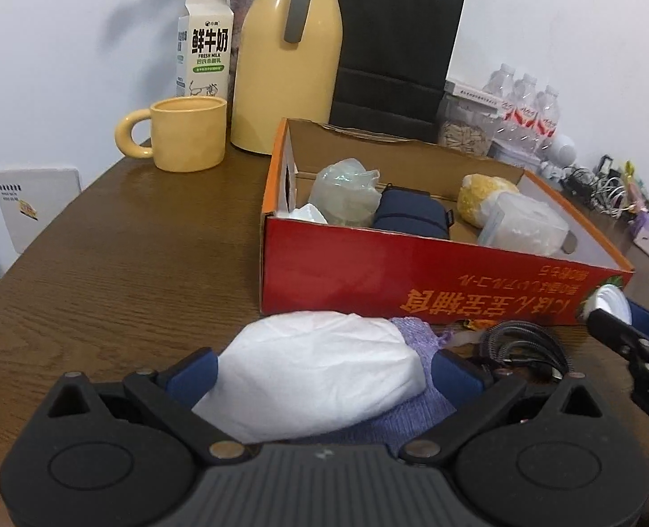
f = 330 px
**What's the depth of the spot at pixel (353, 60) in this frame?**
It's roughly 19.0 in from the lens.

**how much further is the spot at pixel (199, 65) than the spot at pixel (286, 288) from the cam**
Roughly 8.9 in.

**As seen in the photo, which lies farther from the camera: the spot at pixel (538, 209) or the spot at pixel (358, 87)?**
The spot at pixel (358, 87) is more distant.

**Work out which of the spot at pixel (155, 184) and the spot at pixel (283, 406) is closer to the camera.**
Going with the spot at pixel (283, 406).

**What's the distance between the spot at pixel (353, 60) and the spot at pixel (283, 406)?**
They're about 21.0 in apart.

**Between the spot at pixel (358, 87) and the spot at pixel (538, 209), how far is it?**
My estimate is 15.5 in.

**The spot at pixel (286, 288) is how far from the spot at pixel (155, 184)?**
Approximately 9.6 in.

